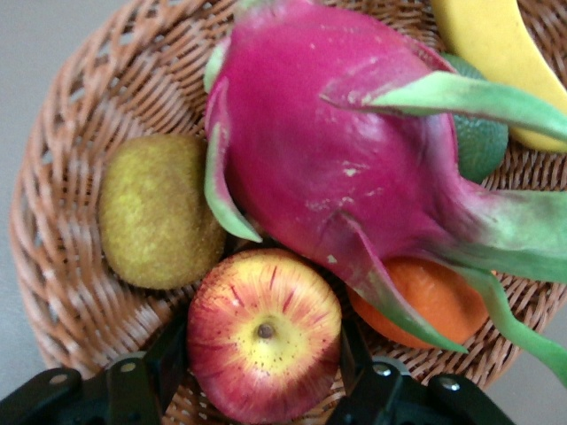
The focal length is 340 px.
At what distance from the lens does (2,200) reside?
0.574 ft

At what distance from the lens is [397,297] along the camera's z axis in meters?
0.12

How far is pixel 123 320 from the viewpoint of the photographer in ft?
0.48

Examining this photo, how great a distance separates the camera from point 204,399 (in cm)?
15.3

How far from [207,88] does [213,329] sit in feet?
0.36

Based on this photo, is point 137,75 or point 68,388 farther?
point 137,75

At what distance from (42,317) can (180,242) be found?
0.176 ft

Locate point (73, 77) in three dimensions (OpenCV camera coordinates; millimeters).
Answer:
(-81, -53, 130)

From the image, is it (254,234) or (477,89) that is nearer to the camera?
(477,89)

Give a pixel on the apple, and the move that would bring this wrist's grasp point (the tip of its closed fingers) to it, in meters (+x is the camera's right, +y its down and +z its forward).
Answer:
(264, 335), offset (0.002, -0.015, -0.028)

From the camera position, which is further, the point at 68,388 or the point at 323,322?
the point at 323,322

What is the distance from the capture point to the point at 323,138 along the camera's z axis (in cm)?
11.3

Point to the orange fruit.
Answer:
(416,305)

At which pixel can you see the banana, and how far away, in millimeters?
[498,53], 184 millimeters

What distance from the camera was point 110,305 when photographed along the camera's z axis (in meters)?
0.14

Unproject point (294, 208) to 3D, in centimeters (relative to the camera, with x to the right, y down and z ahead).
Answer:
(0.3, -0.3, 12.3)

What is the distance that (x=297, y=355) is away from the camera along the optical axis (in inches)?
5.37

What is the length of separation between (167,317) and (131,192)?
71mm

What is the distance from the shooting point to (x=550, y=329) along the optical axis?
0.904 feet

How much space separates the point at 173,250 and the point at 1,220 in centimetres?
10.8
